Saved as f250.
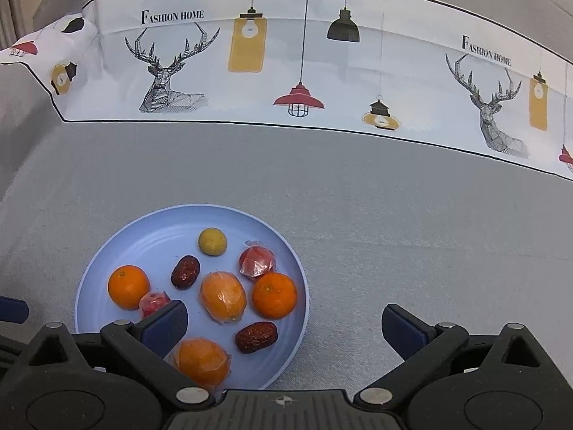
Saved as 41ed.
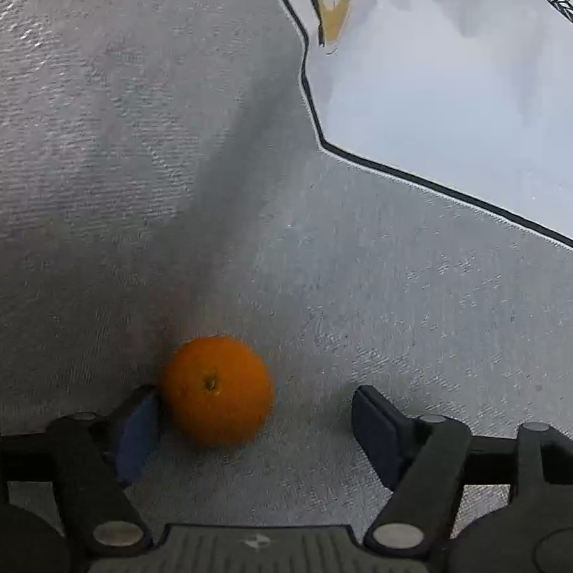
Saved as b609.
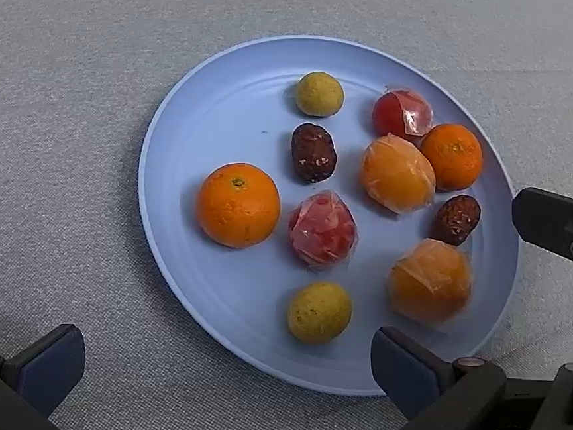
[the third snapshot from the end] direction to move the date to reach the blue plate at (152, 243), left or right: left
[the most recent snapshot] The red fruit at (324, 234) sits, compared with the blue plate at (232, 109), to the right in the photo.
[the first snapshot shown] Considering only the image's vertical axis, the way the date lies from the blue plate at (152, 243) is down.
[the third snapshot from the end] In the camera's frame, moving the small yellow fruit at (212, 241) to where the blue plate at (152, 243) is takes 65 mm left, 3 mm down and 11 mm forward.
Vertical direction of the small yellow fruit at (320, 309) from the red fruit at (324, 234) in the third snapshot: down
